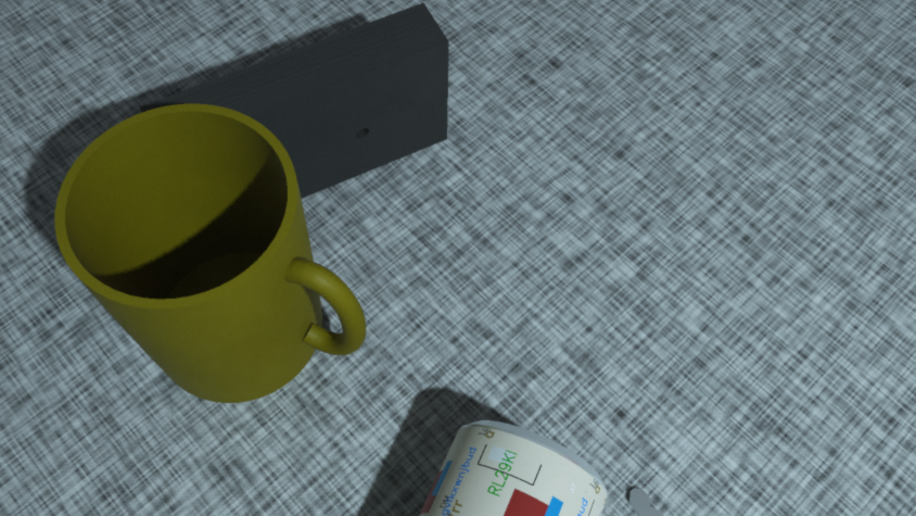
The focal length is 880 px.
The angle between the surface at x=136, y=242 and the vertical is 2°.
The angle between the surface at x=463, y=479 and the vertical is 51°.
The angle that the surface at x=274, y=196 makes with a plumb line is 2°.
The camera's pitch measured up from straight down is 28°.
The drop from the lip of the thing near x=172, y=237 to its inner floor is 0.11 m.
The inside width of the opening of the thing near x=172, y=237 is 0.08 m.
